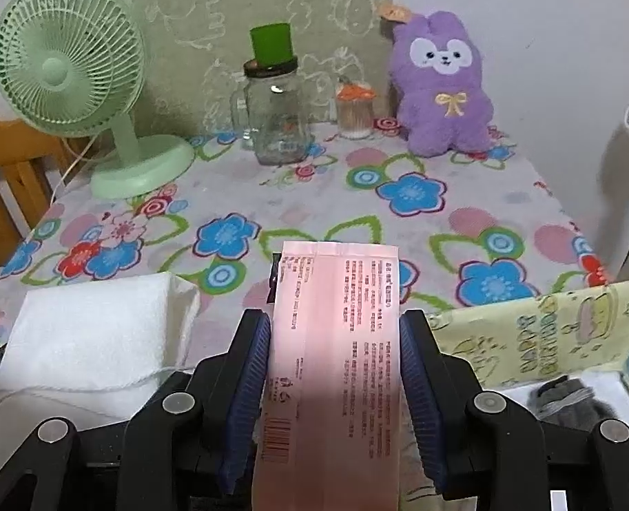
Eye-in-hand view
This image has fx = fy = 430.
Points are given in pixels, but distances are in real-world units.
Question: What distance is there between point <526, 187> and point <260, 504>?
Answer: around 48.3 cm

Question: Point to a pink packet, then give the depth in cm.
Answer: <333, 384>, 11.3 cm

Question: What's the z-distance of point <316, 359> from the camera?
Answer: around 11.7 cm

